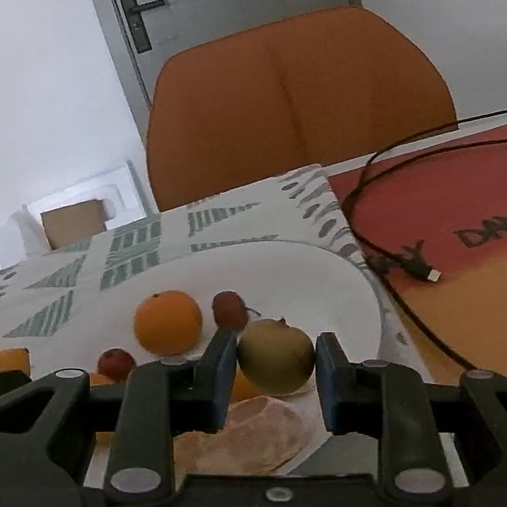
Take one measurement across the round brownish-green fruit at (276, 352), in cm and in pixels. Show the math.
Actual size ~ 2.1 cm
Edges: (276, 320), (276, 395)
Size in the image = 395 - 320 = 75 px
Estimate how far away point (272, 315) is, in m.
0.29
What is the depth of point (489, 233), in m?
0.33
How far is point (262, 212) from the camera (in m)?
0.45
